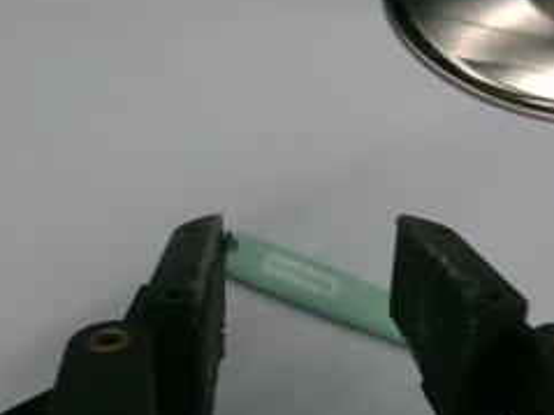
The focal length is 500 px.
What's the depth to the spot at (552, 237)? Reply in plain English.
Relative to the camera, the spot at (552, 237) sits at a depth of 6.7 inches.

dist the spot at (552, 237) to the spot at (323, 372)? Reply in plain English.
The spot at (323, 372) lies at a distance from the spot at (552, 237) of about 3.6 inches.

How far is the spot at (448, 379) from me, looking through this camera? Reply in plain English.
The camera sees the spot at (448, 379) at a depth of 3.0 inches.

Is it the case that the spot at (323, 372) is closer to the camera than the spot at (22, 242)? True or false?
true

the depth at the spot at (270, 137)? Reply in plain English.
The spot at (270, 137) sits 7.7 inches from the camera.

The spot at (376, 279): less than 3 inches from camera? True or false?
false

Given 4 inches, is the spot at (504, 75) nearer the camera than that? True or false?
false

